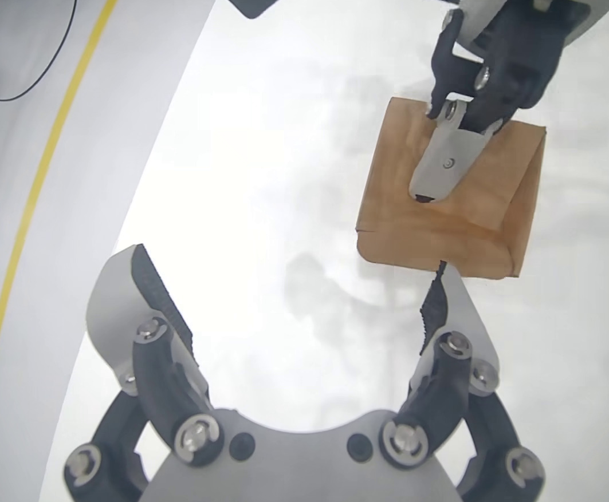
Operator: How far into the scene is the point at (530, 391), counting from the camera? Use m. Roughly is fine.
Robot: 0.19 m
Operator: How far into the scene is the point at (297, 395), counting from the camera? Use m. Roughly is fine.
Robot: 0.24 m
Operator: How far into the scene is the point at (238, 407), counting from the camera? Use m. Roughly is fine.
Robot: 0.26 m
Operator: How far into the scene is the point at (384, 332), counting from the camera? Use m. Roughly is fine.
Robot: 0.22 m
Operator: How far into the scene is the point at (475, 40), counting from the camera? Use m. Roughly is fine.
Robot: 0.10 m
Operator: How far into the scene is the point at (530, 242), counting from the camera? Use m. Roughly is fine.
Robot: 0.20 m
